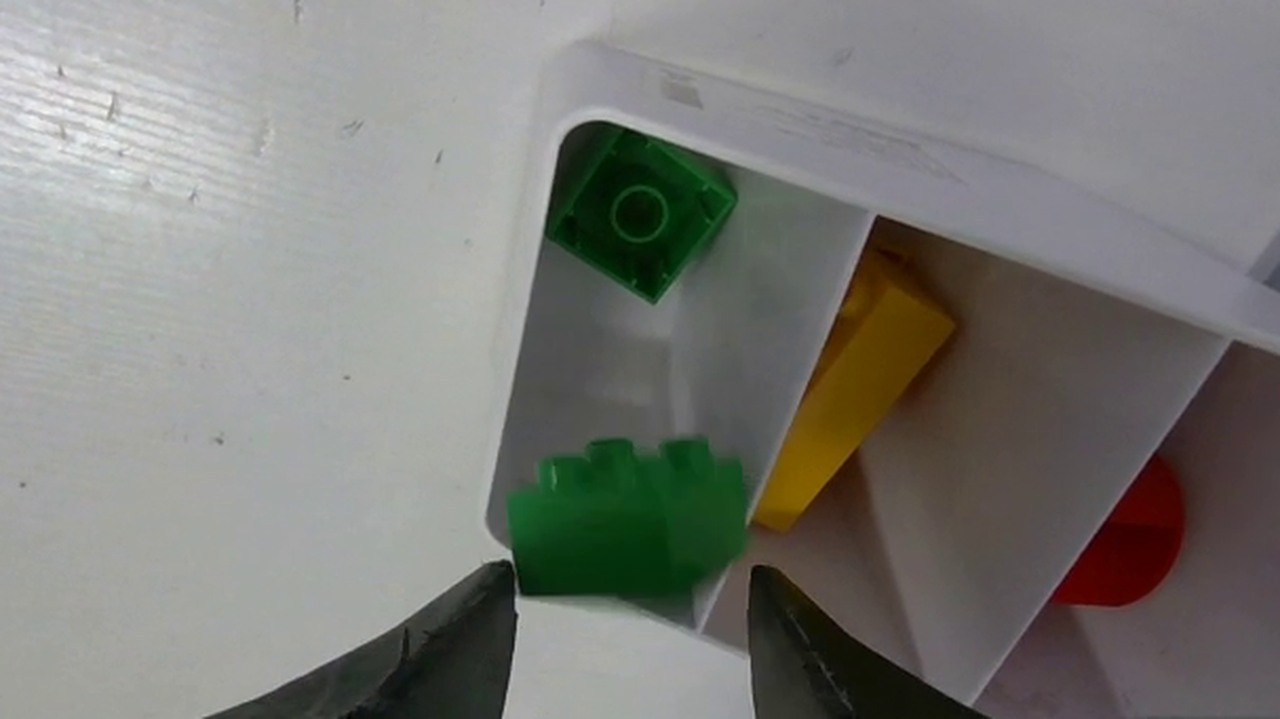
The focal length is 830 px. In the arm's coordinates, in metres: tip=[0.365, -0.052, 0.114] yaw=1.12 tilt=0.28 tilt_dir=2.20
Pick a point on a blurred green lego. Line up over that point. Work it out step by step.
Blurred green lego: pixel (621, 519)
Going straight down, the gripper lands at: (628, 581)
Offset right in the image ≈ -0.001 m
Offset up in the image ≈ 0.013 m
Image right, in the arm's axes = (cos(yaw), sin(yaw)) = (cos(1.12), sin(1.12)) = (0.436, 0.900)
Image up, in the arm's axes = (-sin(yaw), cos(yaw)) = (-0.900, 0.436)
Move = offset right × image right + offset up × image up = -0.001 × (0.436, 0.900) + 0.013 × (-0.900, 0.436) = (-0.012, 0.005) m
Target = tip + move = (0.365, -0.052) + (-0.012, 0.005) = (0.353, -0.047) m
Length of the move = √((-0.012)² + 0.005²) = 0.013 m
Lined up before moving (within 0.02 m)? 0.013 < 0.02, so yes
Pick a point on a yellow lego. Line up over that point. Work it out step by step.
Yellow lego: pixel (852, 389)
Going straight down, the gripper lands at: (628, 581)
Offset right in the image ≈ 0.054 m
Offset up in the image ≈ 0.010 m
Image right, in the arm's axes = (cos(yaw), sin(yaw)) = (cos(1.12), sin(1.12)) = (0.436, 0.900)
Image up, in the arm's axes = (-sin(yaw), cos(yaw)) = (-0.900, 0.436)
Move = offset right × image right + offset up × image up = 0.054 × (0.436, 0.900) + 0.010 × (-0.900, 0.436) = (0.015, 0.053) m
Target = tip + move = (0.365, -0.052) + (0.015, 0.053) = (0.380, 0.001) m
Length of the move = √(0.015² + 0.053²) = 0.055 m
Lined up before moving (within 0.02 m)? 0.055 ≥ 0.02, so no
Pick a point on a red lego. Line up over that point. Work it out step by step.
Red lego: pixel (1122, 547)
Going straight down, the gripper lands at: (628, 581)
Offset right in the image ≈ 0.104 m
Offset up in the image ≈ -0.010 m, ignoring height (the point only appears above the landing spot because of the viewpoint)
Image right, in the arm's axes = (cos(yaw), sin(yaw)) = (cos(1.12), sin(1.12)) = (0.436, 0.900)
Image up, in the arm's axes = (-sin(yaw), cos(yaw)) = (-0.900, 0.436)
Move = offset right × image right + offset up × image up = 0.104 × (0.436, 0.900) + (-0.010) × (-0.900, 0.436) = (0.054, 0.089) m
Target = tip + move = (0.365, -0.052) + (0.054, 0.089) = (0.419, 0.037) m
Length of the move = √(0.054² + 0.089²) = 0.104 m
Lined up before moving (within 0.02 m)? 0.104 ≥ 0.02, so no
